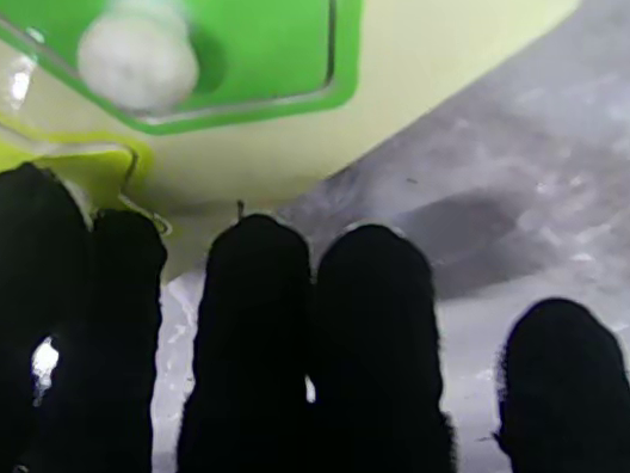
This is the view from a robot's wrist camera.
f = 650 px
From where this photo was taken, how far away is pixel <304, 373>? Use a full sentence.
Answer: Along the camera's viewing axis, pixel <304, 373> is 10.5 centimetres out.
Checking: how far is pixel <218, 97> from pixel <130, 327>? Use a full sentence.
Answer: A string stretched from pixel <218, 97> to pixel <130, 327> would measure 4.5 centimetres.
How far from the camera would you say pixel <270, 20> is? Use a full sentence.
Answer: Pixel <270, 20> sits 8.0 centimetres from the camera.
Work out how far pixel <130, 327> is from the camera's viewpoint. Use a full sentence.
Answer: As far as I can tell, pixel <130, 327> is 11.2 centimetres from the camera.
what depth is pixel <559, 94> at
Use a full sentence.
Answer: The z-distance from the camera to pixel <559, 94> is 9.8 centimetres.
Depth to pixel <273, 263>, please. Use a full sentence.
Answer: The distance from the camera to pixel <273, 263> comes out to 10.3 centimetres.
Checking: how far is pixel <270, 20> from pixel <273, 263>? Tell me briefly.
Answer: Straight-line distance, pixel <270, 20> to pixel <273, 263>: 3.8 centimetres.
